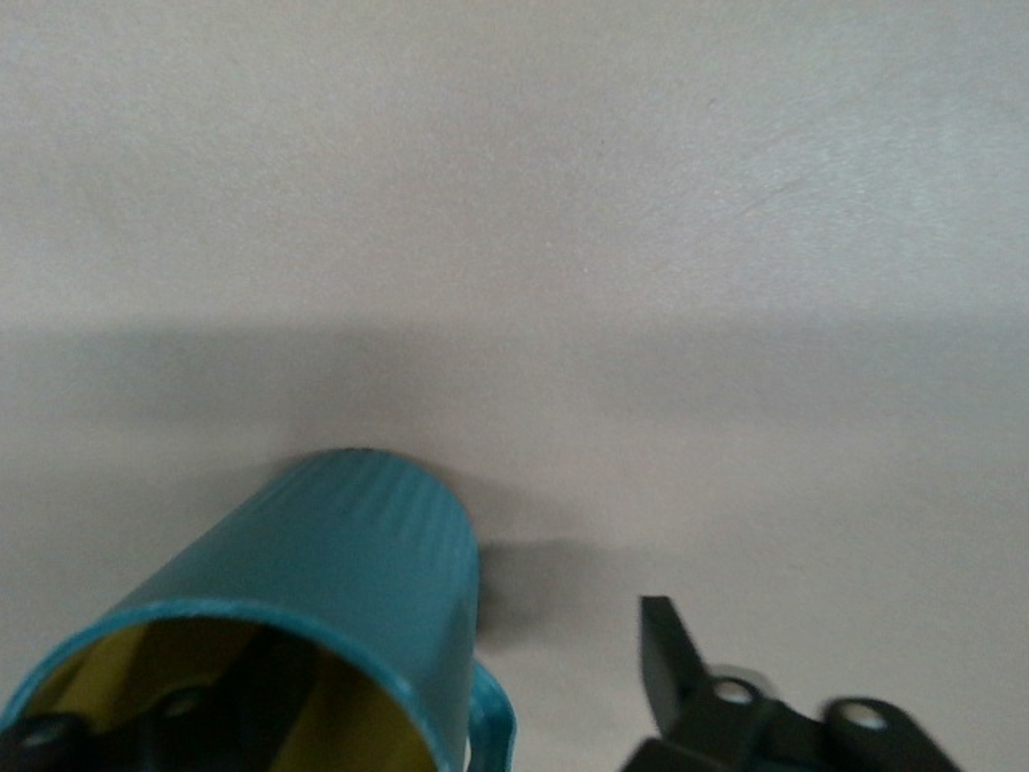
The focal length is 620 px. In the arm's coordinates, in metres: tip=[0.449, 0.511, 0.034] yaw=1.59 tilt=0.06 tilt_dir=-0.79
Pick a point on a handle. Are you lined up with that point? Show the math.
Handle: pixel (491, 719)
Where the gripper would land: (477, 615)
Error right in the image ≈ 0.001 m
Error up in the image ≈ -0.048 m
Image right, in the arm's axes = (cos(yaw), sin(yaw)) = (cos(1.59), sin(1.59)) = (-0.019, 1.000)
Image up, in the arm's axes = (-sin(yaw), cos(yaw)) = (-1.000, -0.019)
Move = error right × image right + error up × image up = 0.001 × (-0.019, 1.000) + (-0.048) × (-1.000, -0.019) = (0.048, 0.002) m
New position = tip + move = (0.449, 0.511) + (0.048, 0.002) = (0.497, 0.513) m
Length of the move = √(0.048² + 0.002²) = 0.048 m
Lined up (within 0.02 m)? 0.048 ≥ 0.02, so no
